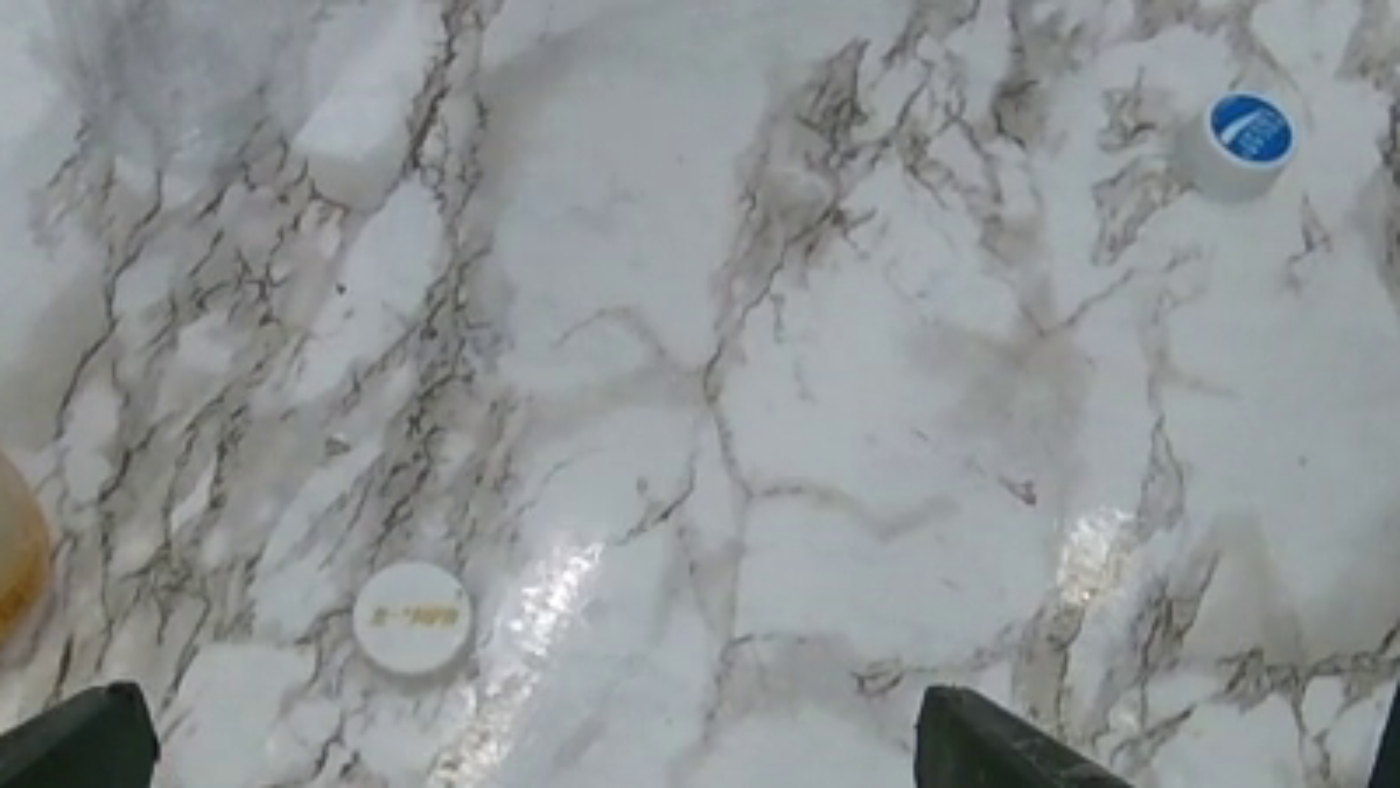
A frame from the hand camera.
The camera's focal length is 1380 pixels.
Query: Tell me if the white cap at pixel (1244,145) is wider than 0.04 metres.
A: Yes
B: No
Result: B
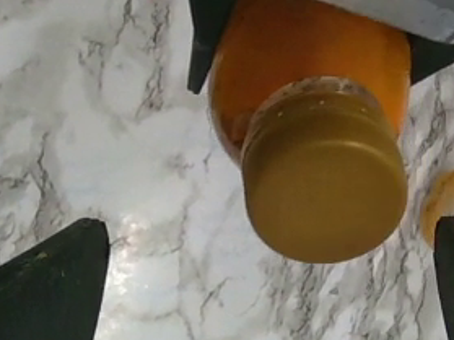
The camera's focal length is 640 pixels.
Query: Tell me if the cap at pixel (324,171) is wider than 0.08 metres.
A: No
B: Yes
Result: A
